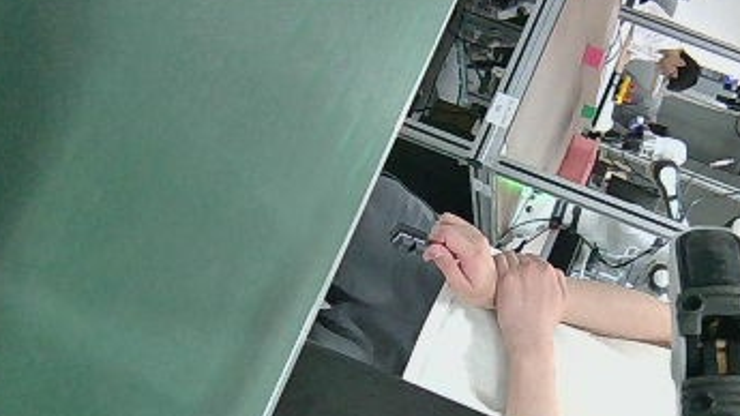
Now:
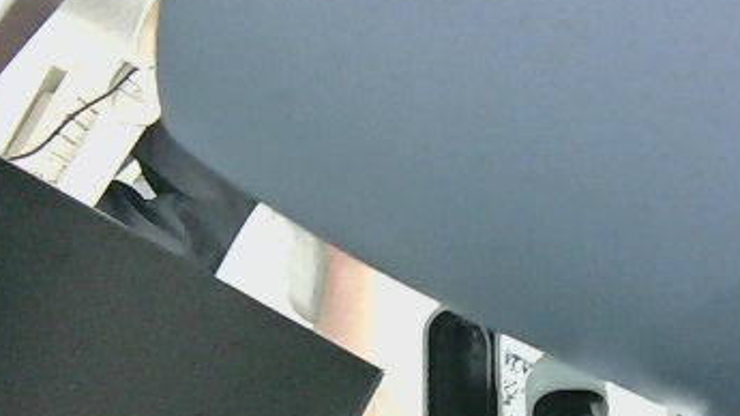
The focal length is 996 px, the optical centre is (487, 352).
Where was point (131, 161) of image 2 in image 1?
hidden
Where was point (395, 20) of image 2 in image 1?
out of view
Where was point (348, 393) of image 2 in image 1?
out of view
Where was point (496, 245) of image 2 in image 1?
out of view
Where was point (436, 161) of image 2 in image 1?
out of view
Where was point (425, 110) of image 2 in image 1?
out of view
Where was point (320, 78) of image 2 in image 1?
out of view
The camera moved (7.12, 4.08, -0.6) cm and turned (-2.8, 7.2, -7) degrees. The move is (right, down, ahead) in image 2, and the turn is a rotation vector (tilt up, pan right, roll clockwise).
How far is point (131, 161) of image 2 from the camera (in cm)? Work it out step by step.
Match in image 1: hidden, so can't triangulate
Depth by eye ~ 123.0 cm
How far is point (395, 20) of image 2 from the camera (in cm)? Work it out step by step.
Match in image 1: out of view, so can't triangulate
Depth by eye ~ 10.7 cm
